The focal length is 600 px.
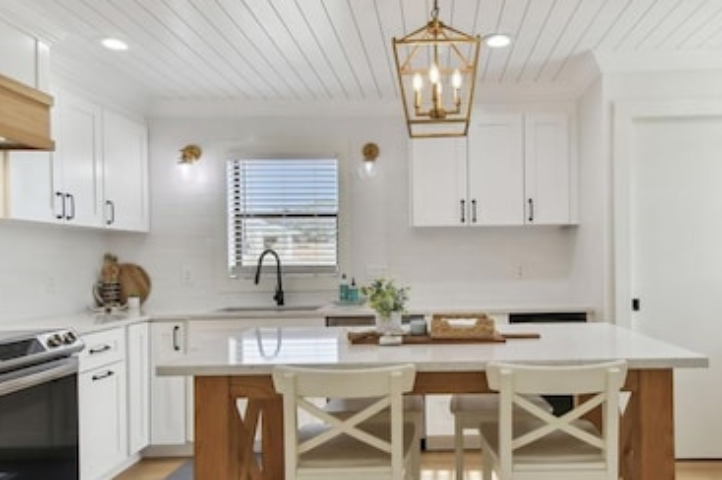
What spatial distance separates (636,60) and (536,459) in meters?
2.82

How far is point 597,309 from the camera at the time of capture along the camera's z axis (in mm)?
3833

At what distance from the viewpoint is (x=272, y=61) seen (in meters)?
3.98

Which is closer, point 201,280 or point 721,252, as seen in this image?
point 721,252

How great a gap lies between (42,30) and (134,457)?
2.62 metres

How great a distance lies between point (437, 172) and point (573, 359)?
2.81 meters

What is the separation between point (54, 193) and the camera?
3.78m

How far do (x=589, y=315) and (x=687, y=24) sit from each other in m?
1.91

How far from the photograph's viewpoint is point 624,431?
7.30ft

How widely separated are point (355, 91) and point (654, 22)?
222 centimetres

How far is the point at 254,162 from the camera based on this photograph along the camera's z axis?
498 cm

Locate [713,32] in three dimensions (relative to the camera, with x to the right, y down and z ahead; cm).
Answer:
(204, -120, 326)

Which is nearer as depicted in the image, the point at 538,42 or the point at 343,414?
the point at 343,414

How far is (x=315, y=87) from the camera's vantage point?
4.57m

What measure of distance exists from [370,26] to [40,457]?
270 cm

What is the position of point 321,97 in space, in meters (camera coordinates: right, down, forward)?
(-0.28, -1.11, 4.83)

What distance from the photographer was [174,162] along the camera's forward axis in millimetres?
5050

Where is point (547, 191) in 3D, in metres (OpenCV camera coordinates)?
(1.42, -0.36, 4.41)

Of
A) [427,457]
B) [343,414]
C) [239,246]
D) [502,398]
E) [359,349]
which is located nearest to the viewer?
[502,398]

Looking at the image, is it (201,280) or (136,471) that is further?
(201,280)

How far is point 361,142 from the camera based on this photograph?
492 centimetres

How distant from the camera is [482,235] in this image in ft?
15.6

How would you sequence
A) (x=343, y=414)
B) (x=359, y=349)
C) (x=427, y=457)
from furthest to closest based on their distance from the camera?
(x=427, y=457), (x=343, y=414), (x=359, y=349)
